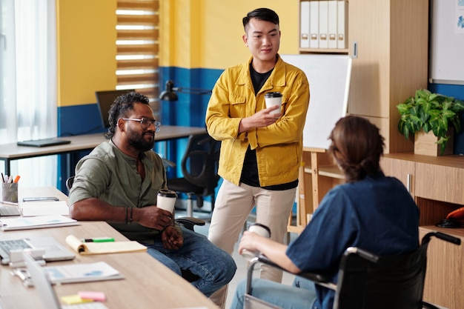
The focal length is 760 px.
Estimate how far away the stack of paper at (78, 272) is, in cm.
263.3
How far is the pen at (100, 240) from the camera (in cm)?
305.9
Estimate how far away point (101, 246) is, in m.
2.963
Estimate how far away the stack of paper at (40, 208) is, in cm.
363.3
